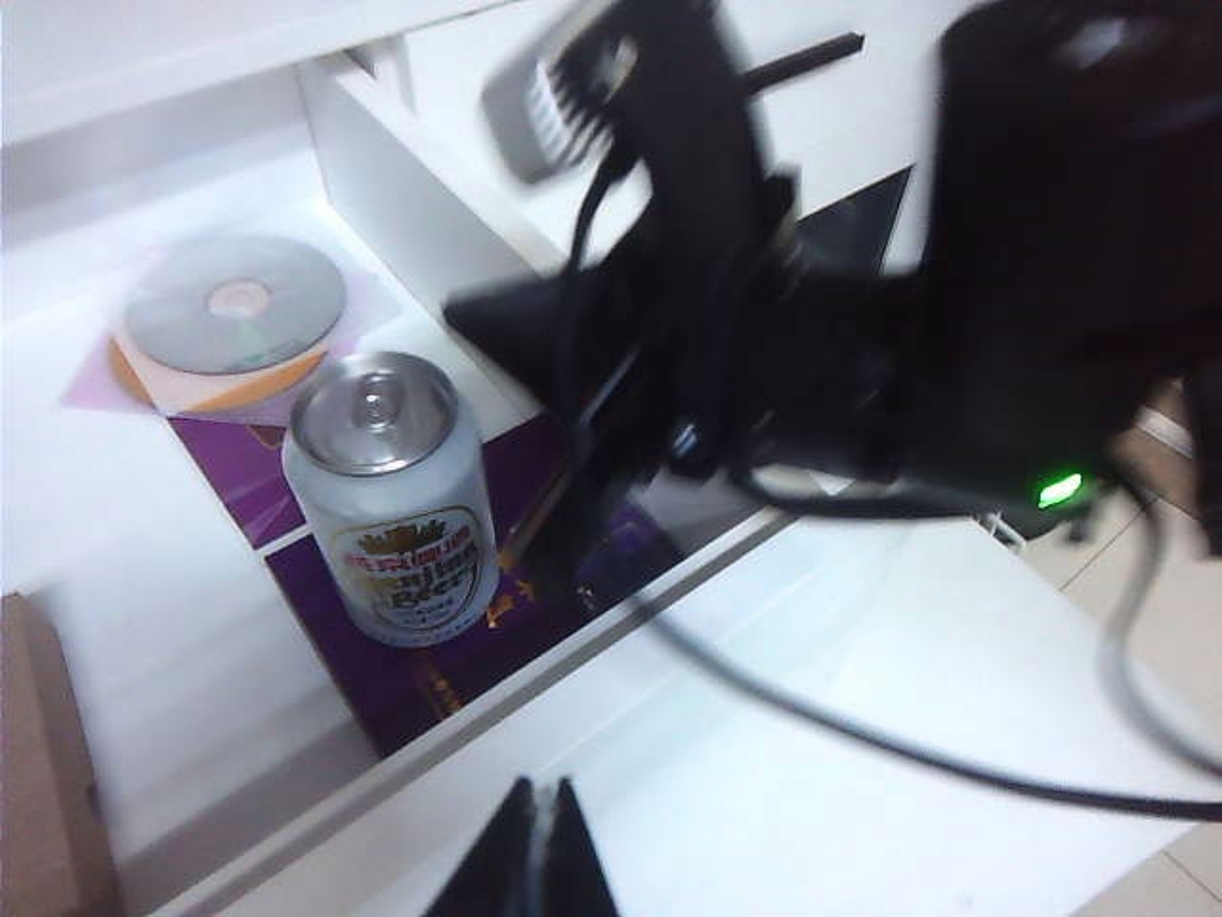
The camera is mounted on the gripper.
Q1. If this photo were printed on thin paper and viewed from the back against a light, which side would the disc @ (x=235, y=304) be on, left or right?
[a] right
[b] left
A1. [a] right

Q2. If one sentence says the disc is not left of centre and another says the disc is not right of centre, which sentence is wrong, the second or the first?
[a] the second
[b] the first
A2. [b] the first

